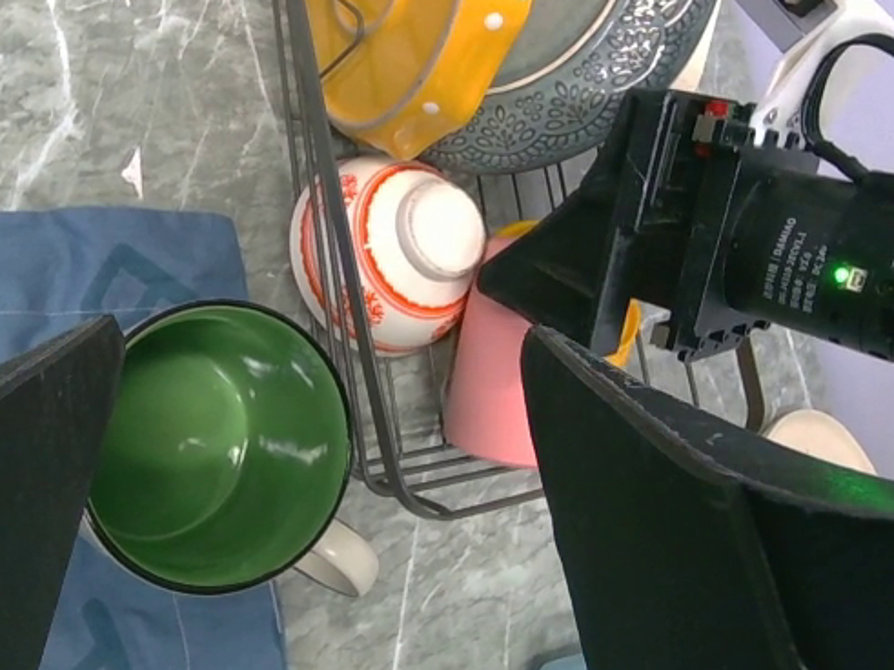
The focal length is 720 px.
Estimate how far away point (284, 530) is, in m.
0.273
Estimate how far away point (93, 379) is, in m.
0.135
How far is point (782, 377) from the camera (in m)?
0.607
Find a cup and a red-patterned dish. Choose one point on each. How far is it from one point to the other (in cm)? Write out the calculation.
Cup: at (223, 476), depth ≈ 34.1 cm
Red-patterned dish: at (416, 226), depth ≈ 34.6 cm
Offset in the image plane ≈ 15.1 cm
Depth offset = 34.6 − 34.1 = 0.5 cm
Distance = √(offset in the image plane² + depth offset²) = √(15.1² + 0.5²) = 15.1 cm
